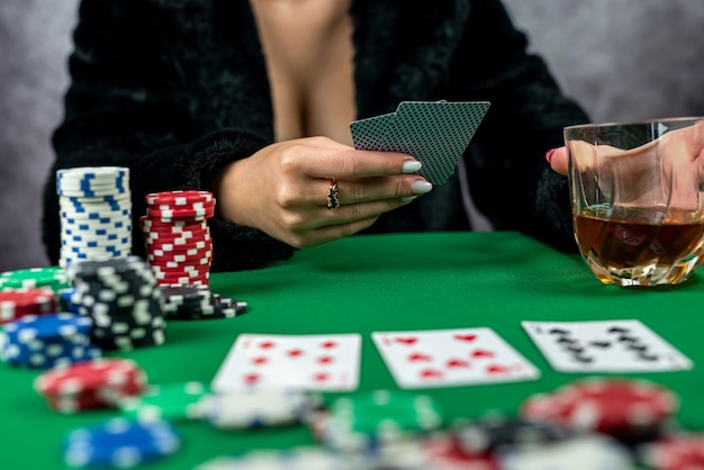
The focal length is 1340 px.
Report the depth value at the black poker chip at 504,434.
Answer: 44.5 cm
If you stretched a string from the black poker chip at 504,434 straight to the blue poker chip at 120,443, how long would it be?
Answer: 13.1 cm
If you measured the white poker chip at 258,408 with a tape, what would you get along its longest side?
Answer: 4.3 cm
Give the true size of the blue poker chip at 120,443 along its longest axis.
Answer: 4.0 cm
Along whichever side is longest, how long is the black poker chip at 504,434?
Answer: 4.0 cm
